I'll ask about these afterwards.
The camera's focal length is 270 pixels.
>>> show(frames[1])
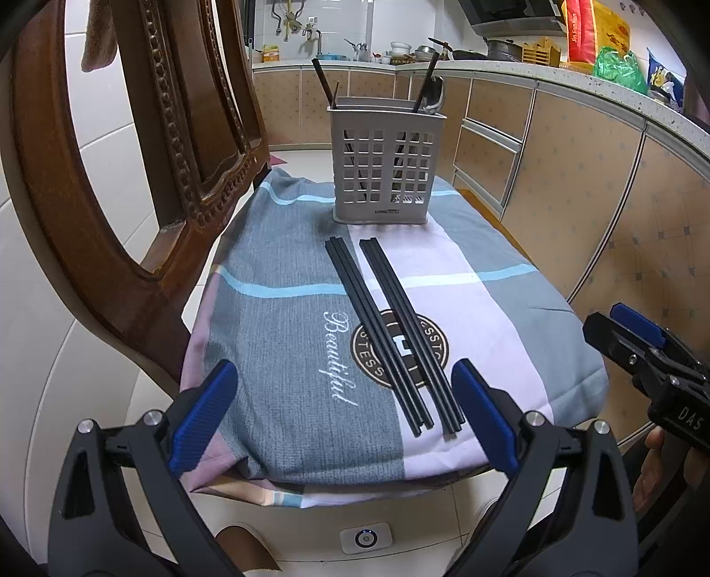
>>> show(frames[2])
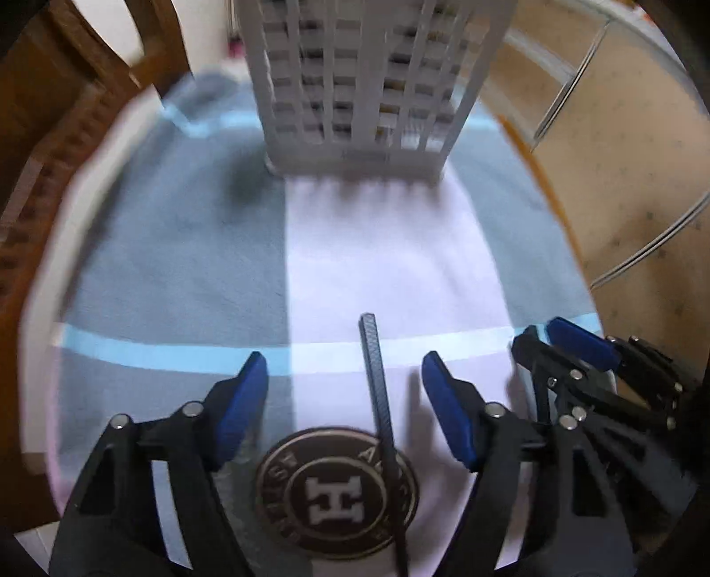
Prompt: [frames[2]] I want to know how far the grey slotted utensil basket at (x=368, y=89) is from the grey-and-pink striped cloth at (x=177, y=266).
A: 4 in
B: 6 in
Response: B: 6 in

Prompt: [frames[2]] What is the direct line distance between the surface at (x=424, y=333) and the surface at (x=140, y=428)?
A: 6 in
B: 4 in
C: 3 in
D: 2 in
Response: A: 6 in

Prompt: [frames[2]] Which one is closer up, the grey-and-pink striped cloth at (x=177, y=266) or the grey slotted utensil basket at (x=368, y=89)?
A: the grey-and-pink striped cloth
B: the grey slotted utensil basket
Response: B: the grey slotted utensil basket

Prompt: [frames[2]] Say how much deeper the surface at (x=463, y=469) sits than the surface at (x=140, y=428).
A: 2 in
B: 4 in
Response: A: 2 in

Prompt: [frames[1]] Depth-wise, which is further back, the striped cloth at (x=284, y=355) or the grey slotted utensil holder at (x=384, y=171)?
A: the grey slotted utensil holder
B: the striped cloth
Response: A: the grey slotted utensil holder

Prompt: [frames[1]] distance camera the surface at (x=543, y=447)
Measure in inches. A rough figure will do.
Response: 2 in

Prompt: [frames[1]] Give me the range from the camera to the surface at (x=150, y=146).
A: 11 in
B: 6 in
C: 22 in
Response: B: 6 in

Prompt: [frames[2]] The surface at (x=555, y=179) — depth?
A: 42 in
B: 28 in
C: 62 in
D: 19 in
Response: D: 19 in

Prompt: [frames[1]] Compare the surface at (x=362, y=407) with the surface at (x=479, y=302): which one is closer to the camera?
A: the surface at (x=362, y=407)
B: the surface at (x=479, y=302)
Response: A: the surface at (x=362, y=407)

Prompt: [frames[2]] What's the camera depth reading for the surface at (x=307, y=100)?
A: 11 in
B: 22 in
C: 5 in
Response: C: 5 in

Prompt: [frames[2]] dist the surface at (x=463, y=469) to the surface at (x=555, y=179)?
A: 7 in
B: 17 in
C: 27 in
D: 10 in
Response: C: 27 in

